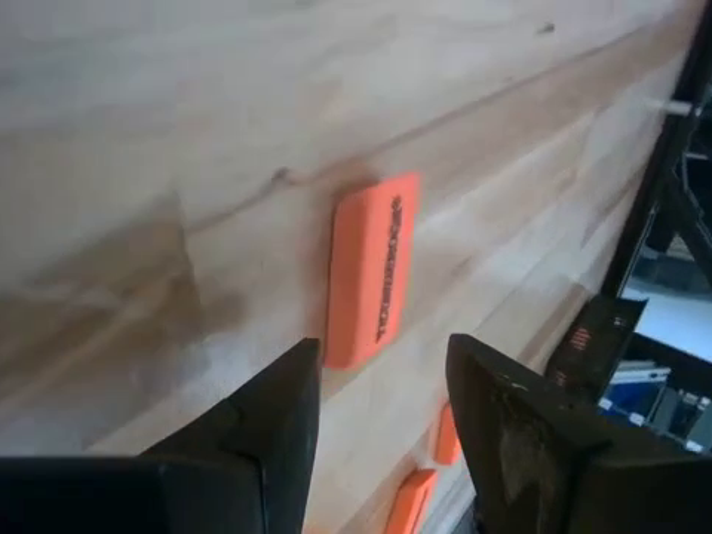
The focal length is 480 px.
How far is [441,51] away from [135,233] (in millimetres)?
84

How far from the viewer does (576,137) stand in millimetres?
252

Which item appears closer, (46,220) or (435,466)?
(46,220)

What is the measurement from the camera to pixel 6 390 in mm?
67

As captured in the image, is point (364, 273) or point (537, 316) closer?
point (364, 273)

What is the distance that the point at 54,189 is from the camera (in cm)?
6.2

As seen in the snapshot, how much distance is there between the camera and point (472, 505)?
1.360 feet

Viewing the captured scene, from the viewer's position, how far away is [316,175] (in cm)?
9.7

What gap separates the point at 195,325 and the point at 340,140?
1.82 inches

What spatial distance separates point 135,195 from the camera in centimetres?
7.1

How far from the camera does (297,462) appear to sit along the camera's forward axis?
7.7cm

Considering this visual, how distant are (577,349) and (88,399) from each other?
48.7cm

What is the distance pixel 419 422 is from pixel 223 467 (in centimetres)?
18.1

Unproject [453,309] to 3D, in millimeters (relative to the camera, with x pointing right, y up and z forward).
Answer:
(39, -17, 197)

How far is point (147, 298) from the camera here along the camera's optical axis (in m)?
0.079

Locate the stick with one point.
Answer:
(373, 270)

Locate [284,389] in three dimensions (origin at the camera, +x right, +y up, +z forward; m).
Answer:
(-0.012, -0.020, 0.077)

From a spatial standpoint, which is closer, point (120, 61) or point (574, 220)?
point (120, 61)
